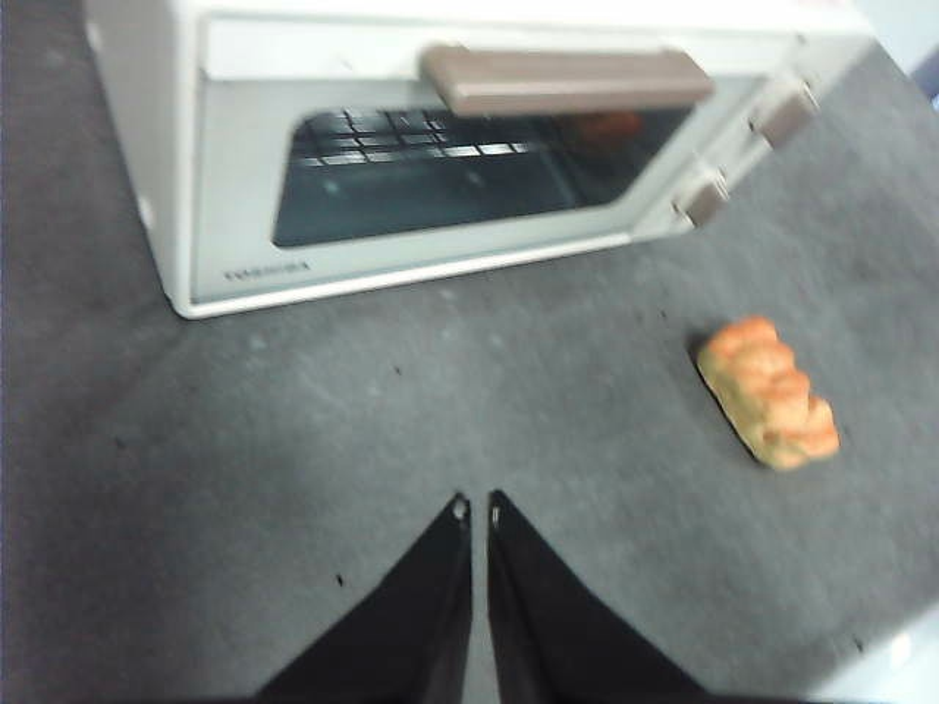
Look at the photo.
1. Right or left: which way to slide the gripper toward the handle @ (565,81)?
Right for the handle @ (565,81).
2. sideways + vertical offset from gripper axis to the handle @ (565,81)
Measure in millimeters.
Move 32 mm to the right and 79 mm up.
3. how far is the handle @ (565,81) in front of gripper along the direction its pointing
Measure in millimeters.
155 mm or so.
